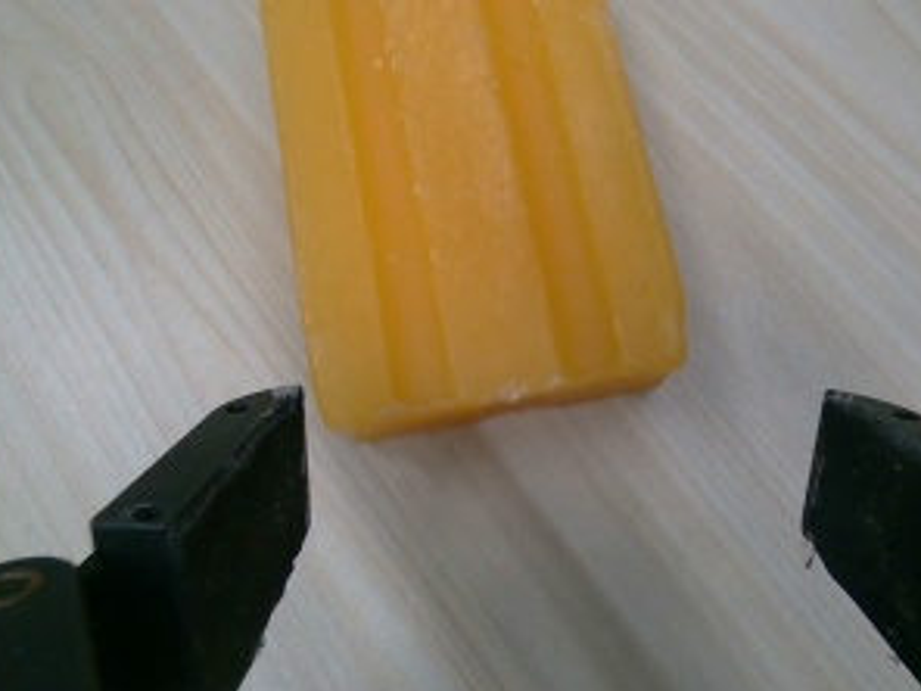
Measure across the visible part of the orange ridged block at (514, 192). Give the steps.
Actual size ≈ 6.9 cm
Edge pixels: (290, 223), (648, 175)
Apparent size = √((648 - 290)² + (223 - 175)²) = 361 px
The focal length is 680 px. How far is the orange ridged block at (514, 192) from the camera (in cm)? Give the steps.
Depth = focal length · actual size / apparent size = 680 · 6.9 / 361 = 13.0 cm
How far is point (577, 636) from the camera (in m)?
0.14
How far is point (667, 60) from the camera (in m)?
0.17
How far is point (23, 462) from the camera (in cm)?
15.0
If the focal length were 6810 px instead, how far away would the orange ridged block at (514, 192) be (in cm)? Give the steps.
Depth = focal length · actual size / apparent size = 6810 · 6.9 / 361 = 130.2 cm
